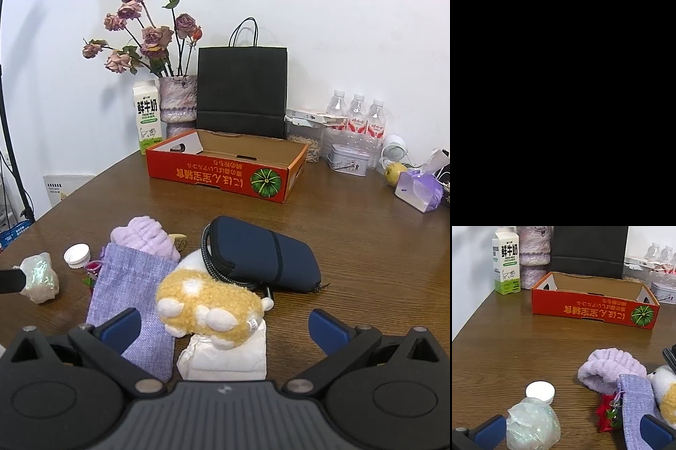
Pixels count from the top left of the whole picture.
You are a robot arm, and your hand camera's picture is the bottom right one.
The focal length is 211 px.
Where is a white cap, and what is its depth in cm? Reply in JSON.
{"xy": [540, 391], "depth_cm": 29.1}
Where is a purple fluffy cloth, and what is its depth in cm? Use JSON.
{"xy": [610, 368], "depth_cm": 28.1}
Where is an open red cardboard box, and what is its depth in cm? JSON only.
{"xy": [594, 309], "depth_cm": 50.6}
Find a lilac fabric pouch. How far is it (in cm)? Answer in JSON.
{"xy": [636, 413], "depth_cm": 24.8}
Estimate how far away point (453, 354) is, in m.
0.37
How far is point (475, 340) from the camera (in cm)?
41.9
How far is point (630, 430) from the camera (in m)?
0.23
